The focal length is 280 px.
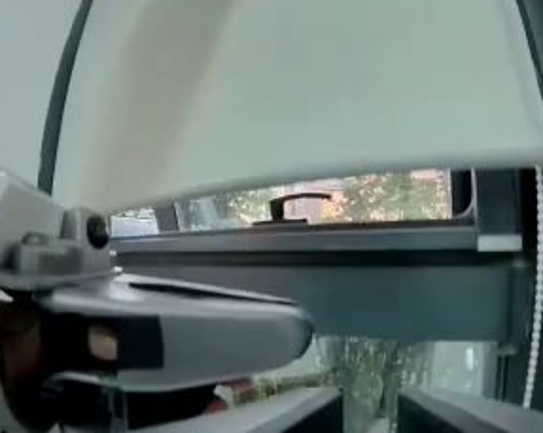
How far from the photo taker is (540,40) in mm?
117

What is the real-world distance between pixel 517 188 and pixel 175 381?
23.1 cm

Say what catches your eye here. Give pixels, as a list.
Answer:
- chain (538, 278)

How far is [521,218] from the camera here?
0.496 feet

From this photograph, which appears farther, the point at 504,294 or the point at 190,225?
the point at 190,225

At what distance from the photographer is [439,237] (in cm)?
18.2

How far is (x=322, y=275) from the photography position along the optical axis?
244 millimetres

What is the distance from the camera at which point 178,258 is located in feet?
1.105

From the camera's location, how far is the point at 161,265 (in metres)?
0.355

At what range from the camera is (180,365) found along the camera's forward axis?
9.6cm

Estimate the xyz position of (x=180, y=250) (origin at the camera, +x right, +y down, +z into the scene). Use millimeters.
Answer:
(-103, 37, 334)

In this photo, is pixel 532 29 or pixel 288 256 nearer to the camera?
pixel 532 29

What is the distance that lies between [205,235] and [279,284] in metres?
0.102

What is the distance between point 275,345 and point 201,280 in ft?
0.748

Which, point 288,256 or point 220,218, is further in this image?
point 220,218

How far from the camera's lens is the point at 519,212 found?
15.2 centimetres

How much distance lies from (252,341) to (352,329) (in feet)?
0.503

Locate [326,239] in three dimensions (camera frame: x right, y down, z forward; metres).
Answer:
(0.044, 0.019, 0.234)
